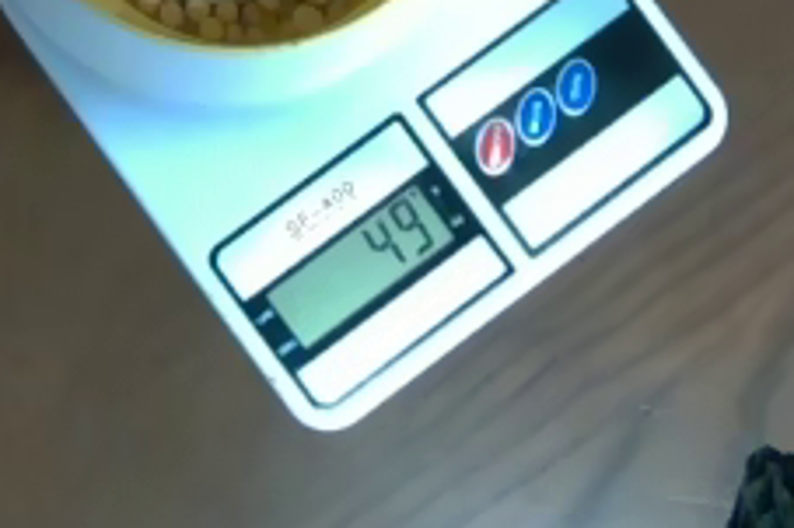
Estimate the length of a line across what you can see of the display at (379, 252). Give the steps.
True size ≈ 5.2 cm
Edges: (285, 323), (436, 210)
Size in the image = sqrt((436 - 285)^2 + (323 - 210)^2) = 189 px
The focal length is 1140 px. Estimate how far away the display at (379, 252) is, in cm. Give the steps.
Depth = focal length * true size / size in the image = 1140 * 5.2 / 189 = 31.4 cm
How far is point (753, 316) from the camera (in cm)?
32.9
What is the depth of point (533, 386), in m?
0.327
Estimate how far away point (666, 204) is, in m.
0.334
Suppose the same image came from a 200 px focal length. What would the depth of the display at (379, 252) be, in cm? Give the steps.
Depth = focal length * true size / size in the image = 200 * 5.2 / 189 = 5.5 cm
